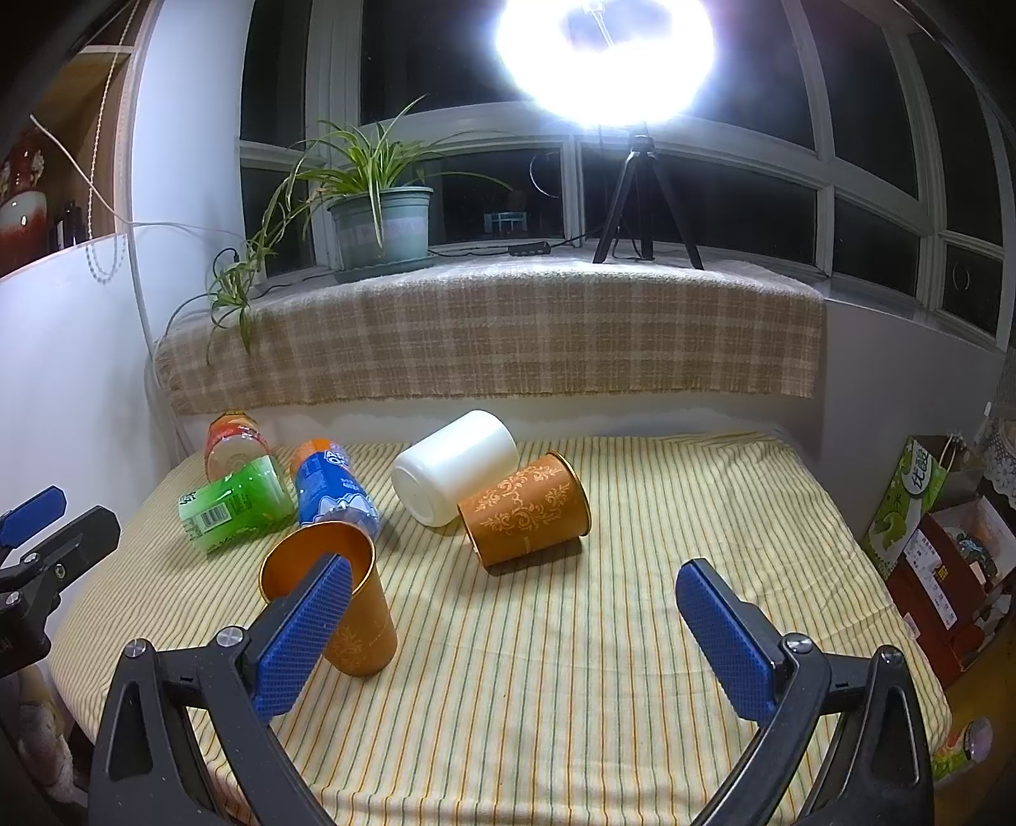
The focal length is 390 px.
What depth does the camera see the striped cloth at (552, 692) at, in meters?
It's about 0.202 meters away.
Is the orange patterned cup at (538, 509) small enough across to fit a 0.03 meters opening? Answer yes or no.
no
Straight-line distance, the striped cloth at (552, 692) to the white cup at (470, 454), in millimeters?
About 196 millimeters.
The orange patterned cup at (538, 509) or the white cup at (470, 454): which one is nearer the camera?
It's the orange patterned cup.
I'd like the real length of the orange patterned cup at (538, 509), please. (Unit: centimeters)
I'd say 9.0 centimeters.
